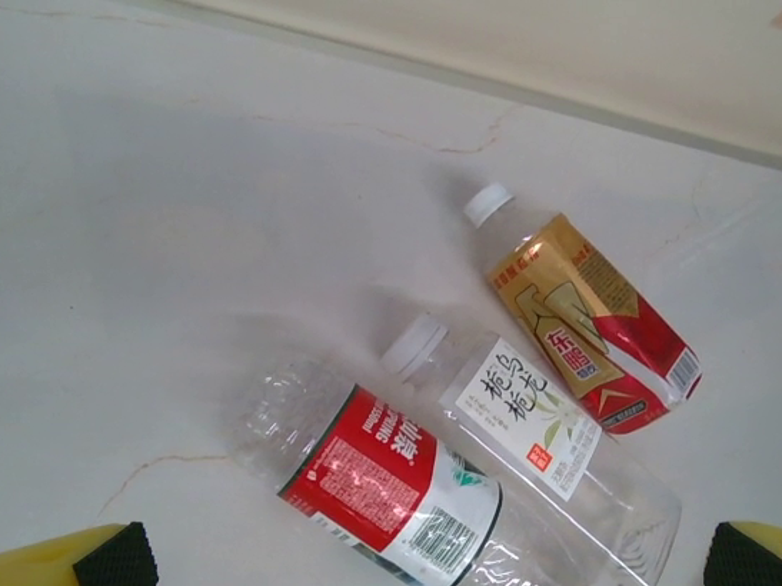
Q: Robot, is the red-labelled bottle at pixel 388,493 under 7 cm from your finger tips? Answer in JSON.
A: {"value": false}
